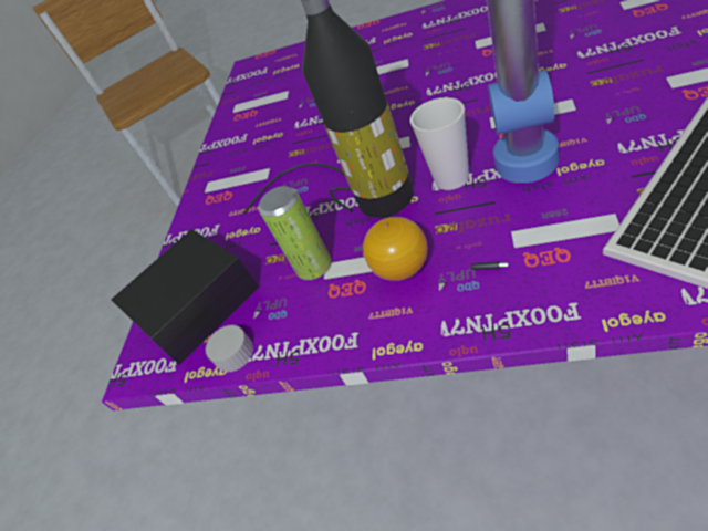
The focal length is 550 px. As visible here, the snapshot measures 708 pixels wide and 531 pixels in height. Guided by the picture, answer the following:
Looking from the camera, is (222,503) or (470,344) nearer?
(470,344)

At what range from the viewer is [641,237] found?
0.621m

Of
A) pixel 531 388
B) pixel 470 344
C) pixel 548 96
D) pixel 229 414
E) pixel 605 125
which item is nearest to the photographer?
pixel 470 344

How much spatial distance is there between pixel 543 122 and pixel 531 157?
53mm

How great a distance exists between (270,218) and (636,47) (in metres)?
0.662

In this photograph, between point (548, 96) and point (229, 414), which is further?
point (229, 414)

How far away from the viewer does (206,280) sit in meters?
0.726

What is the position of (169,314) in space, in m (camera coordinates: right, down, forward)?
(-0.238, 0.064, 0.704)

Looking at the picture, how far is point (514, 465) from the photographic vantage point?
1287 mm

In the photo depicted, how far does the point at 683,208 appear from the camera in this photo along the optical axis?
62.8 centimetres

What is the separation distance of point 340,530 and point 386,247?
931mm

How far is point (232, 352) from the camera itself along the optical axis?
26.92 inches

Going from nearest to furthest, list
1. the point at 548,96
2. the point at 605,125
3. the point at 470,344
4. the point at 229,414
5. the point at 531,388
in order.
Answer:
the point at 470,344
the point at 548,96
the point at 605,125
the point at 531,388
the point at 229,414

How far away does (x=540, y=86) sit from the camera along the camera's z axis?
67.1cm

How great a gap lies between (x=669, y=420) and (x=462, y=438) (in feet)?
1.543

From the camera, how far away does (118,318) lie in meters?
2.080

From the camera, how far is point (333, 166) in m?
0.921

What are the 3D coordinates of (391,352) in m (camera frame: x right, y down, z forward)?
(0.044, 0.102, 0.644)

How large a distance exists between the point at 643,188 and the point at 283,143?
0.610 m

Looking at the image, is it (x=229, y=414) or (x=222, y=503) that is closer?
(x=222, y=503)

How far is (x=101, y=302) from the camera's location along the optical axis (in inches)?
85.67

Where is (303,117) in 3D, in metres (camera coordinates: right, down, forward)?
(-0.097, -0.286, 1.056)

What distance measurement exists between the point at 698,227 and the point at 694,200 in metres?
0.042
